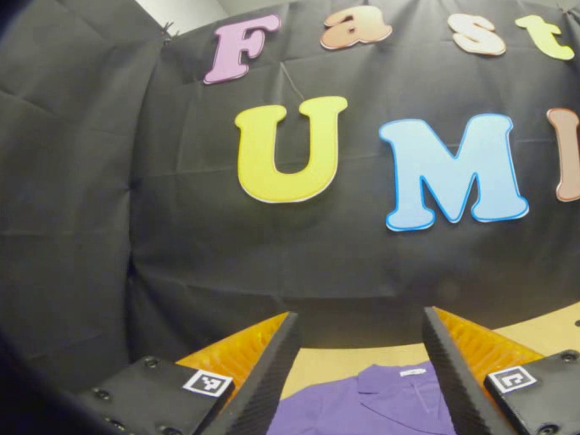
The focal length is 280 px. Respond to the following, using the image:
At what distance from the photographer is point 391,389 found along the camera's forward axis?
436mm

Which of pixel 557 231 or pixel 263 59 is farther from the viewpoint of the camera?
pixel 263 59

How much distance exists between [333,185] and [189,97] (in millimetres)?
755

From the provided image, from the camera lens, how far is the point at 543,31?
0.44 m

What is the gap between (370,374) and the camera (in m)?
0.52

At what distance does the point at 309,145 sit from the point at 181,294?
749 millimetres

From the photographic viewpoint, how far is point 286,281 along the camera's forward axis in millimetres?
757

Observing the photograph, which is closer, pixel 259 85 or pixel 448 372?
pixel 448 372

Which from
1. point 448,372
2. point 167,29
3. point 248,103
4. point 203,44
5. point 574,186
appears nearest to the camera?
point 448,372

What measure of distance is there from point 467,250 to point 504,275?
155mm

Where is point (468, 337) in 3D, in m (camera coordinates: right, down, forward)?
(0.078, 0.068, 0.096)

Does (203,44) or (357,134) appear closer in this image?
(357,134)

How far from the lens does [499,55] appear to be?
0.54 m

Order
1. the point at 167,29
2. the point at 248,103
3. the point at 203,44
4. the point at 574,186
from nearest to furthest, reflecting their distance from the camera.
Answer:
1. the point at 574,186
2. the point at 248,103
3. the point at 203,44
4. the point at 167,29

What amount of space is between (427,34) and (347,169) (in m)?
0.66

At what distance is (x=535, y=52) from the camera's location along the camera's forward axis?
18.58 inches

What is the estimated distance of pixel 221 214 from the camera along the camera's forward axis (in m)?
0.84

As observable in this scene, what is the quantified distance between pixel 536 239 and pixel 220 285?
96.5 centimetres

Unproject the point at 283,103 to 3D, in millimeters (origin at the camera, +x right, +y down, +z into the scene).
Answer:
(-38, -426, 838)

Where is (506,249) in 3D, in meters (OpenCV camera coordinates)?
(0.559, 0.118, 0.546)

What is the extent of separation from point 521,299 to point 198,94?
1400mm

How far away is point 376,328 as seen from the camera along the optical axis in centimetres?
67.5

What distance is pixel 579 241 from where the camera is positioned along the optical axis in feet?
1.51
